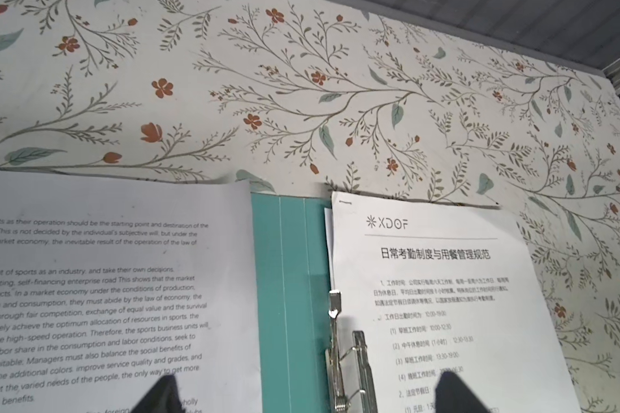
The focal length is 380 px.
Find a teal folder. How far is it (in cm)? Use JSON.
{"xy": [289, 220], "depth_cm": 29.5}
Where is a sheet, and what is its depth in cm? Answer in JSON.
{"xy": [21, 293], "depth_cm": 21.0}
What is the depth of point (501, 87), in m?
0.500
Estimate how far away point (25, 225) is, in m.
0.224
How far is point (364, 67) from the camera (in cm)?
40.8
